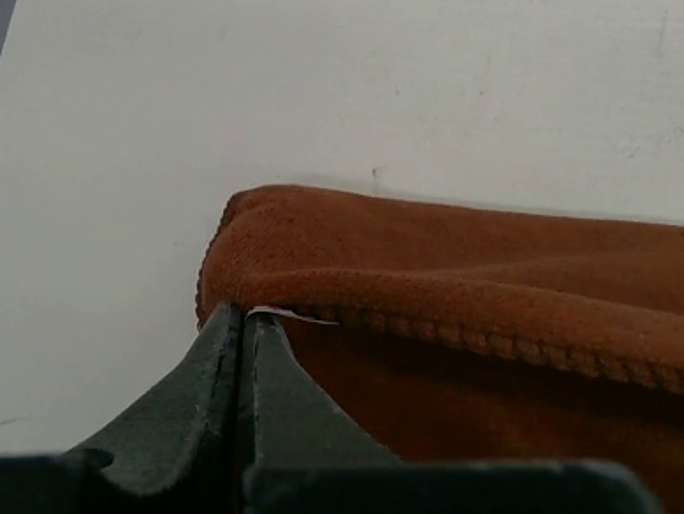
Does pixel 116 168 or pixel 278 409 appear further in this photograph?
pixel 116 168

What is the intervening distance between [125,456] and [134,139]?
0.22 metres

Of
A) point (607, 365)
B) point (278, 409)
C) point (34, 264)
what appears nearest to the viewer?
point (278, 409)

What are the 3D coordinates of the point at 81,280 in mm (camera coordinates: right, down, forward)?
(-104, 10, 269)

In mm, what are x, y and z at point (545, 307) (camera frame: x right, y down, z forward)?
(55, 13, 194)

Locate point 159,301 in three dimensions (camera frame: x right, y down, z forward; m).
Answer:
(-0.071, 0.017, 0.262)

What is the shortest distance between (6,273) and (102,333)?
0.05 m

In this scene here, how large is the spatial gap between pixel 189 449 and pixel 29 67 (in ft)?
0.87

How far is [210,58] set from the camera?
0.28 m

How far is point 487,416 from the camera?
0.678 ft

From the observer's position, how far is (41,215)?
0.28 meters

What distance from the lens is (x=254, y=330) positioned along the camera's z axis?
127 millimetres

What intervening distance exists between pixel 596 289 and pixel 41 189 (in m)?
0.22

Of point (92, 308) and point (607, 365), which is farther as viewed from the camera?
point (92, 308)

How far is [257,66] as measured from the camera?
27.1 cm

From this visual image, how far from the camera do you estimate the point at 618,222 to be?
22.7 cm

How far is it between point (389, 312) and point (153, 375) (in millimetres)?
117

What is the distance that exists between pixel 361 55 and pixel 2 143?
0.16m

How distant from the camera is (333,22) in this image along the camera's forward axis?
268mm

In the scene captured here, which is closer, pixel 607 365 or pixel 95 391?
pixel 607 365

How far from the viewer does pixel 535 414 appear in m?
0.21

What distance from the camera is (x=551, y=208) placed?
245 millimetres

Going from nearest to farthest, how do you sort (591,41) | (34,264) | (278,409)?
(278,409) < (591,41) < (34,264)
